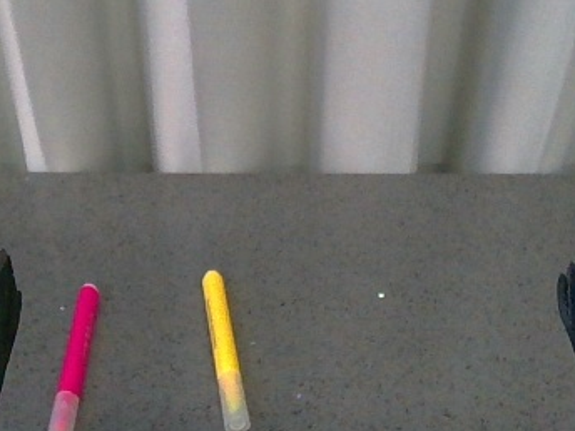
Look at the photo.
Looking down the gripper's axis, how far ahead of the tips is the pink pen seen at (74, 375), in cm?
Approximately 21.2 cm.
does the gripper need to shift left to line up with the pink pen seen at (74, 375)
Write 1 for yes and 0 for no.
1
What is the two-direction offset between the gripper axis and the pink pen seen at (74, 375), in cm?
Left: 10.6 cm, down: 28.3 cm.
